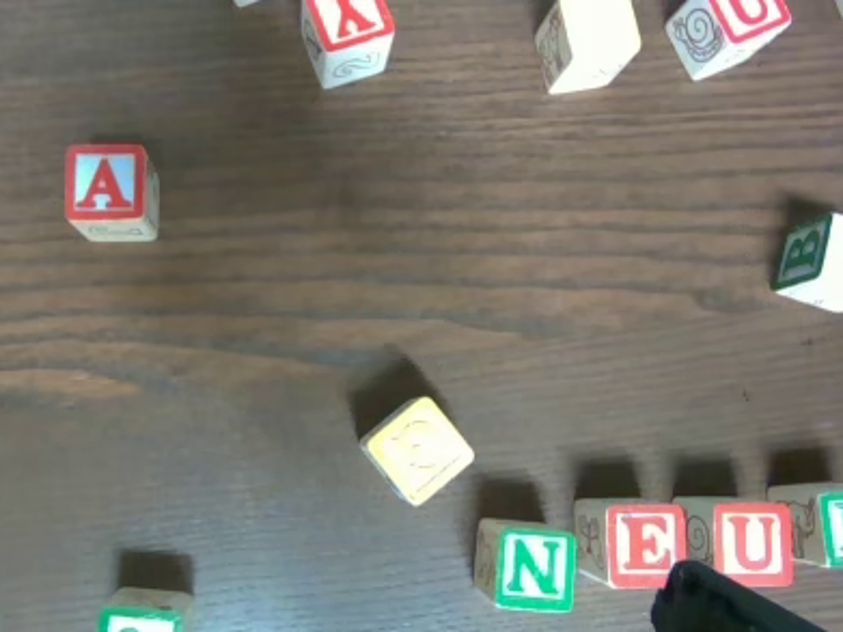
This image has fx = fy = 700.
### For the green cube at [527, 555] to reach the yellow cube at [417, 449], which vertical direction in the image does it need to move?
up

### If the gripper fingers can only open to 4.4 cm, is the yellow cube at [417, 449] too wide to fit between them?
No

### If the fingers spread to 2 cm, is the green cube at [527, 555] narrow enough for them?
No

